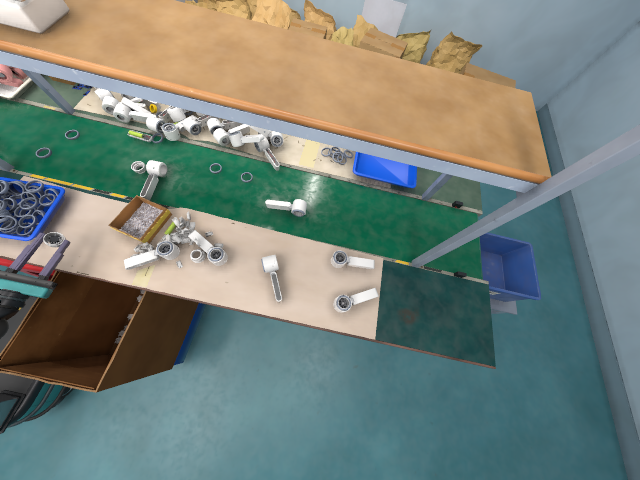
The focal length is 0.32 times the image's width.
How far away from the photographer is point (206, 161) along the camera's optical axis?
3.327 feet

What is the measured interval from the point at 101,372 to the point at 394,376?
1.494 metres

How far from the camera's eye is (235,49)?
0.536m

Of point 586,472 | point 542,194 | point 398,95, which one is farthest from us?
point 586,472

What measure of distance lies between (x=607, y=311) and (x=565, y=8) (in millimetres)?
2455

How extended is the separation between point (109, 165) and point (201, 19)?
2.430ft

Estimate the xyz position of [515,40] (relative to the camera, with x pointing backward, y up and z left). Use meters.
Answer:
(-2.140, 1.867, -1.830)

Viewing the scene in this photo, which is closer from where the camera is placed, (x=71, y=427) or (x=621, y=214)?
(x=71, y=427)

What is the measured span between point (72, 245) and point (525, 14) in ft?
11.499

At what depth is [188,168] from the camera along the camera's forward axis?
38.99 inches

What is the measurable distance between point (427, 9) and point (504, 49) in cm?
86.0

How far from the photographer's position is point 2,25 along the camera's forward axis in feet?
1.579

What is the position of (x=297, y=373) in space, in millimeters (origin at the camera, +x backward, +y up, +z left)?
(-1397, -816, 137)

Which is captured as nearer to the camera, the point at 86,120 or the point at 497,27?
the point at 86,120

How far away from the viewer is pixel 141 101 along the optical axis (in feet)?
3.495

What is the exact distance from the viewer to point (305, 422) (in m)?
1.311

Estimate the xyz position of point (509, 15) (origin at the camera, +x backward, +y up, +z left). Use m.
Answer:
(-2.002, 1.965, -1.659)

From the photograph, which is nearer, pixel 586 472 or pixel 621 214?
pixel 586 472

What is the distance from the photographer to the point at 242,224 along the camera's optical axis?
35.98 inches

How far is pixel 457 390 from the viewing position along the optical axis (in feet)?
4.796

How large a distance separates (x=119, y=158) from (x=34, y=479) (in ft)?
5.258

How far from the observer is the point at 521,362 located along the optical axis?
1.571 metres

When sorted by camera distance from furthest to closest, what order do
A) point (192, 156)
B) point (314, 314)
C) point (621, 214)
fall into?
point (621, 214) > point (192, 156) > point (314, 314)
